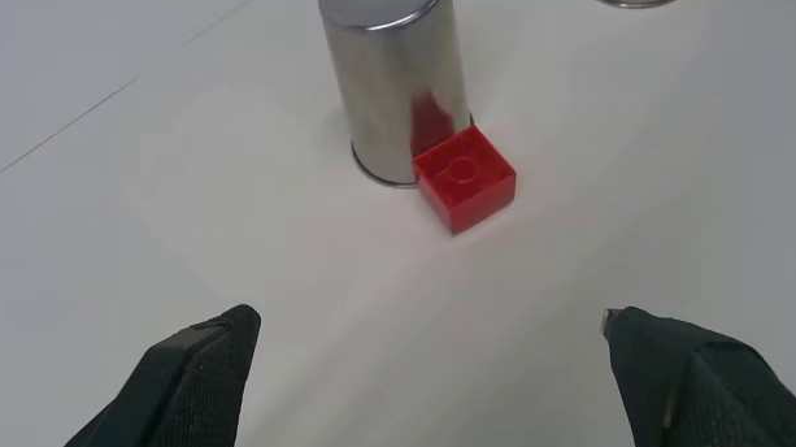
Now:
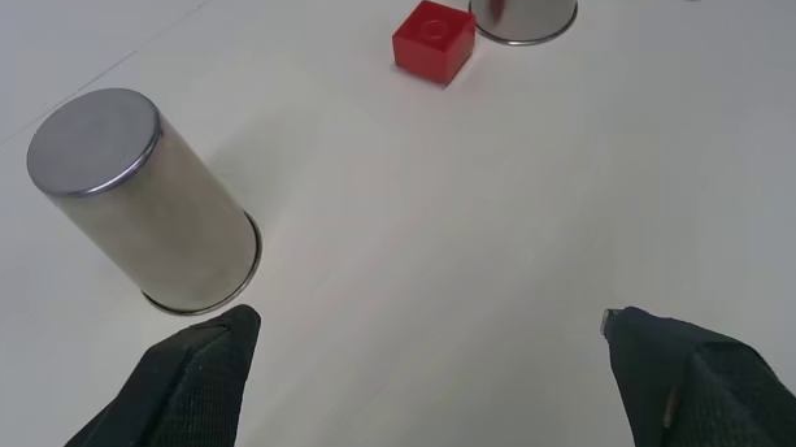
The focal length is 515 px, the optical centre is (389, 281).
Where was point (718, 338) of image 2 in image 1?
on the gripper
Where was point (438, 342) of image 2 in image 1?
[603, 274]
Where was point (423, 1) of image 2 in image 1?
out of view
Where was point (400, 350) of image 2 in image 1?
[562, 280]
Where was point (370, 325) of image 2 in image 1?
[529, 254]
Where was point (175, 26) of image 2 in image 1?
out of view
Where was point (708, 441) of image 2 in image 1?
on the gripper
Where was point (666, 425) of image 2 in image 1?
on the gripper
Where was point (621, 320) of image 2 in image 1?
on the gripper
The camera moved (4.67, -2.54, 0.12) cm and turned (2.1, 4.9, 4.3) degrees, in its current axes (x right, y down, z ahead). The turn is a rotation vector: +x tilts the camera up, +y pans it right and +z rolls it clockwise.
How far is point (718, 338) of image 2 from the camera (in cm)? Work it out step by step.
Same point in image 1: it moves with the camera, so can't triangulate
Depth by eye ≈ 7.5 cm
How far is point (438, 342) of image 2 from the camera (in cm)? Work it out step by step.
Same point in image 1: (603, 274)
Lens distortion: small
With the camera's turn undone = (603, 274) rotated by (-2.1, -4.9, -4.3) degrees = (553, 279)
Parallax in x = 553 − 438 = 115 px
Pixels from centre = 553 − 389 = 164 px
Depth = (focal length × move right − pixels from centre × move ahead) / parallax = (515 × 4.67 − 164 × 0.12) / 115 = (2405.05 − 19.68) / 115 = 2385.37 / 115 = 20.7 cm
